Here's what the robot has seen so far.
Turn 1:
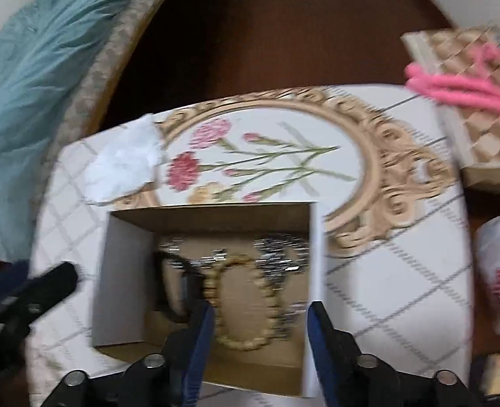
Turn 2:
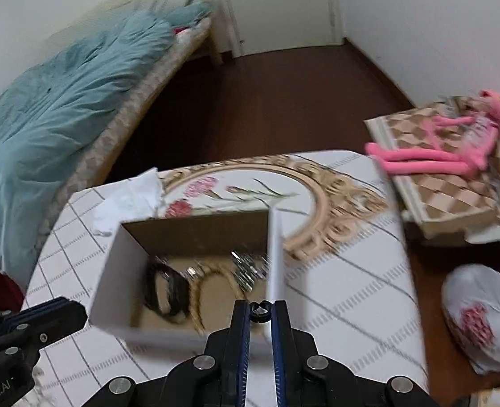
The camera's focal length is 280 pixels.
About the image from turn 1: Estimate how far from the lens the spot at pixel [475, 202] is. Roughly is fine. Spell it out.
Fifty-seven centimetres.
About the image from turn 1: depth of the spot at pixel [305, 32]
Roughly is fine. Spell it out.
Ninety-eight centimetres.
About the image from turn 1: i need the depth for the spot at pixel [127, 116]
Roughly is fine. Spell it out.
One hundred nine centimetres.
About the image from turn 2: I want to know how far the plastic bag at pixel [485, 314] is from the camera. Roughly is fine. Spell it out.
Thirty-nine centimetres.
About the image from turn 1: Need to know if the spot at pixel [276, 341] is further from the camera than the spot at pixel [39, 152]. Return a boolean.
False
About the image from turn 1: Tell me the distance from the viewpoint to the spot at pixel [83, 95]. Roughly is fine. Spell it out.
Forty-nine centimetres.
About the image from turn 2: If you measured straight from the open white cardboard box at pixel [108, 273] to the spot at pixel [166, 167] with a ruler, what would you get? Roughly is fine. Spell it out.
One hundred six centimetres.
